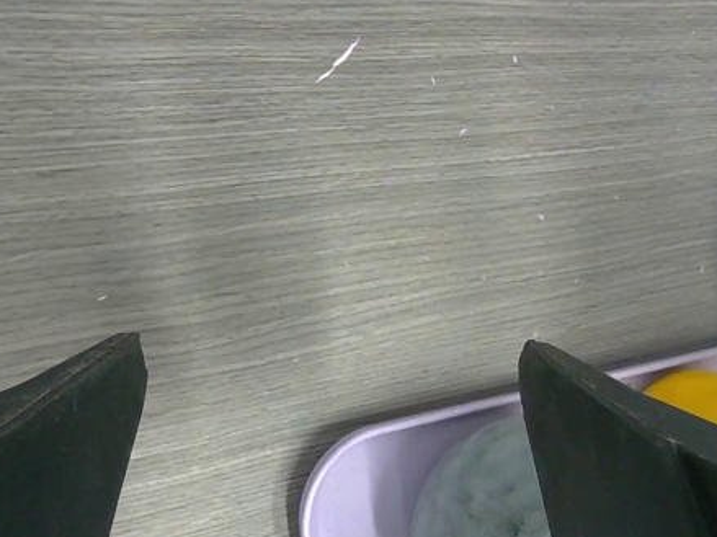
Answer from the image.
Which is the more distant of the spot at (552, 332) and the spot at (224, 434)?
the spot at (552, 332)
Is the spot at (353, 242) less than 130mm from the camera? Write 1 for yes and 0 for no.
0
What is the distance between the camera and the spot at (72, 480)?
approximately 106mm
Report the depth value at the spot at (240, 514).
approximately 241mm
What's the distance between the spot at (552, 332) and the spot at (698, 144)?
approximately 127mm
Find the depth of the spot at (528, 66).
approximately 286mm
